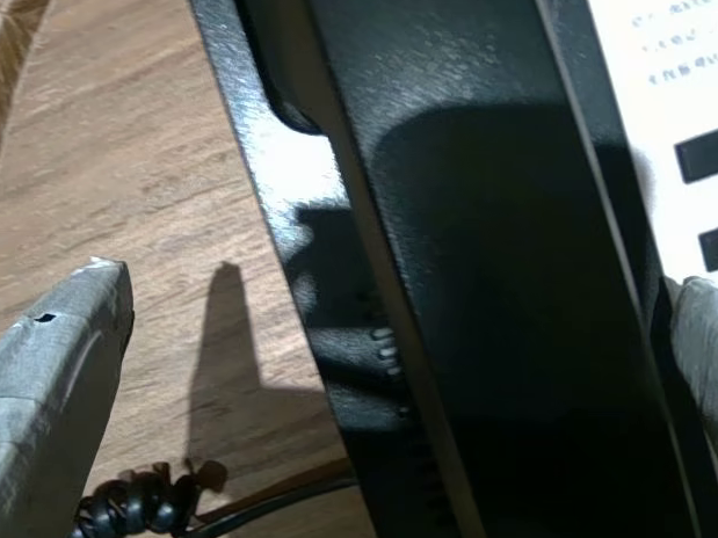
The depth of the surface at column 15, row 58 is 19cm.
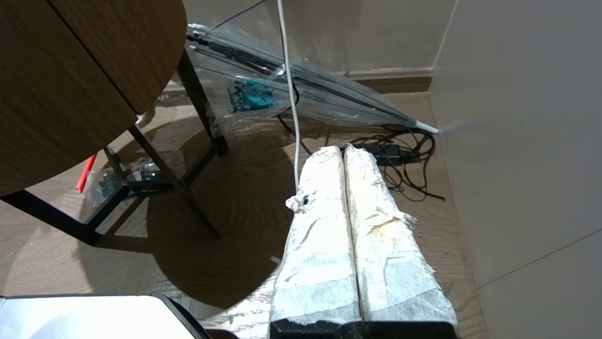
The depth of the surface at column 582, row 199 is 31cm.
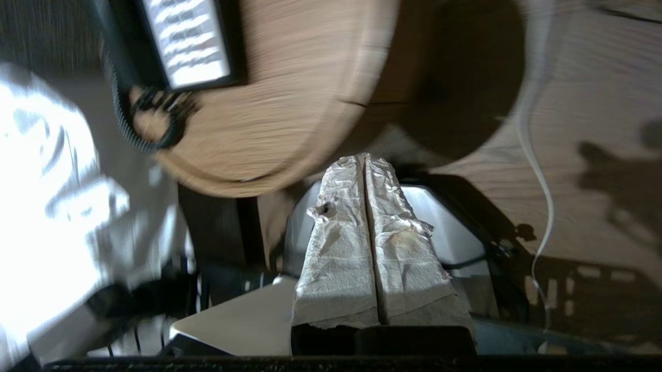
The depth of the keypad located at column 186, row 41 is 32cm.
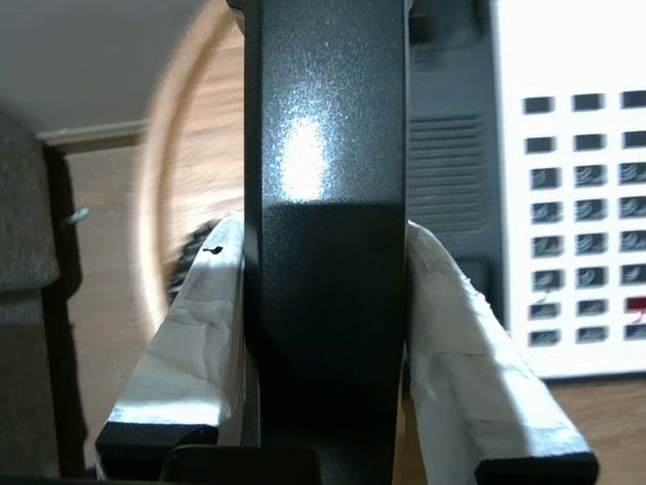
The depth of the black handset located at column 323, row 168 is 9cm.
